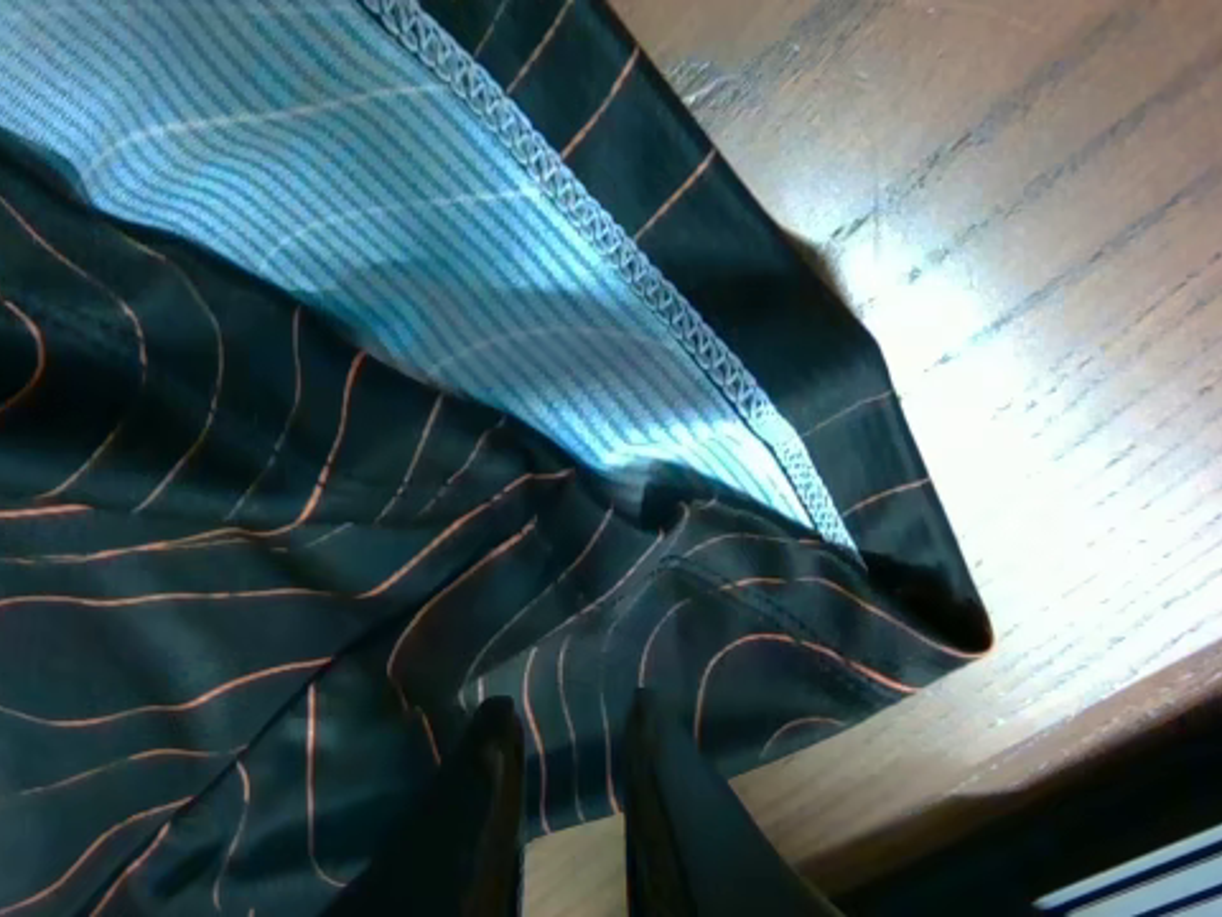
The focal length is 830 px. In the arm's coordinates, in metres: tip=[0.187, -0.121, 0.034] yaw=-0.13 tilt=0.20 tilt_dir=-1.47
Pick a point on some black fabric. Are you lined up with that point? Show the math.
Black fabric: pixel (171, 564)
Where the gripper would land: (554, 490)
Error right in the picture ~ -0.066 m
Error up in the picture ~ -0.016 m
Picture right, in the arm's axes = (cos(yaw), sin(yaw)) = (cos(-0.13), sin(-0.13)) = (0.992, -0.130)
Picture up, in the arm's axes = (-sin(yaw), cos(yaw)) = (0.130, 0.992)
Move = error right * picture right + error up * picture up = -0.066 * (0.992, -0.130) + (-0.016) * (0.130, 0.992) = (-0.068, -0.007) m
New position = tip + move = (0.187, -0.121) + (-0.068, -0.007) = (0.119, -0.128) m
Length of the move = sqrt((-0.068)**2 + (-0.007)**2) = 0.068 m
Lined up (within 0.02 m)? 0.068 >= 0.02, so no
